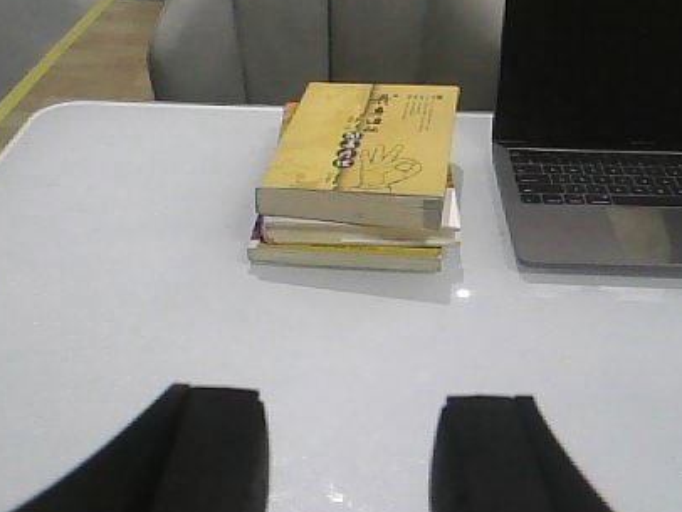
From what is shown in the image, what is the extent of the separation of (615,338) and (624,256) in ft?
0.31

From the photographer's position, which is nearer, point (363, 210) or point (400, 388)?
point (400, 388)

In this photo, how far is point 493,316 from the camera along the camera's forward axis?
60.3cm

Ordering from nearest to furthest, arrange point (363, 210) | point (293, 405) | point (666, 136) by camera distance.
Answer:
point (293, 405) < point (363, 210) < point (666, 136)

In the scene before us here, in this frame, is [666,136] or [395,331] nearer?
[395,331]

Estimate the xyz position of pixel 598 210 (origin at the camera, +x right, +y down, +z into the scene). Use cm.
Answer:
(22.2, -3.9, 70.7)

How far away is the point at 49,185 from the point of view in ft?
2.47

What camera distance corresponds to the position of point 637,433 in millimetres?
508

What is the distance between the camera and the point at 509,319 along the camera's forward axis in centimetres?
59.9

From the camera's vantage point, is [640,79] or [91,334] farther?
[640,79]

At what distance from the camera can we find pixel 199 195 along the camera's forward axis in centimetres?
74.1

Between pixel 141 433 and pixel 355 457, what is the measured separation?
16.01 inches

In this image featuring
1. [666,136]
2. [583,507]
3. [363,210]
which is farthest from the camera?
[666,136]

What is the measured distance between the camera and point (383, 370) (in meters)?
0.56

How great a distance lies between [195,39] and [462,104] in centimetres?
35.6

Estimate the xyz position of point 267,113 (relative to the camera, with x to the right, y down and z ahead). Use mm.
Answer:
(-78, -153, 885)

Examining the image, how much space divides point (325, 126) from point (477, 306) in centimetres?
21.8

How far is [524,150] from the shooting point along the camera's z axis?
80.1 centimetres

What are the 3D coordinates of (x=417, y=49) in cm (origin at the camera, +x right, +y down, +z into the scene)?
(10.5, -28.2, 112.5)

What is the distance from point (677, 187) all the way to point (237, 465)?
72.7 cm

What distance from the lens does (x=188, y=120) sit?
86.9 centimetres

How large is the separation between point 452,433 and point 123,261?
586 mm

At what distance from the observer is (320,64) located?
3.757 feet
